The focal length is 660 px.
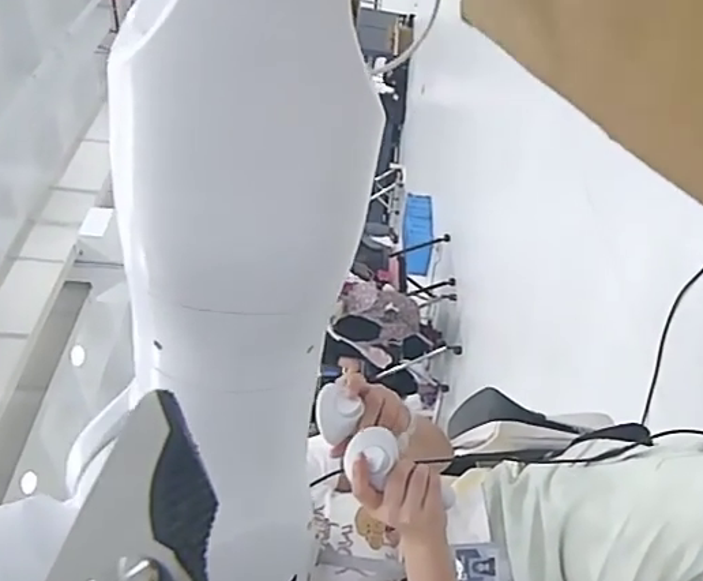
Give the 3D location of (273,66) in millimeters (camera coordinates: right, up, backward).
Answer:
(-21, 60, -194)

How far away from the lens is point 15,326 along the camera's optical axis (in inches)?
210.45

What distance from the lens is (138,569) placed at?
0.086 m

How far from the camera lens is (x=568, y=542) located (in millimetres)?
740

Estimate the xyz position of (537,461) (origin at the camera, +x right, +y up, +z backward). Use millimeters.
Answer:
(249, -242, -876)

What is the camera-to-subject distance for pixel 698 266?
1.487m

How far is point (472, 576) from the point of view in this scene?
0.822 m

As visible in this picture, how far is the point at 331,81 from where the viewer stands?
20.0cm

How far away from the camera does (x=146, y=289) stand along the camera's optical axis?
0.824ft

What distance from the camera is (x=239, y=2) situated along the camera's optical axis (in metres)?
0.184

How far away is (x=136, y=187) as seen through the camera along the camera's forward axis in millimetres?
219

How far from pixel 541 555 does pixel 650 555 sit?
0.500 ft

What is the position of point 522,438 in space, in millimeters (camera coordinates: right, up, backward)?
(238, -218, -923)
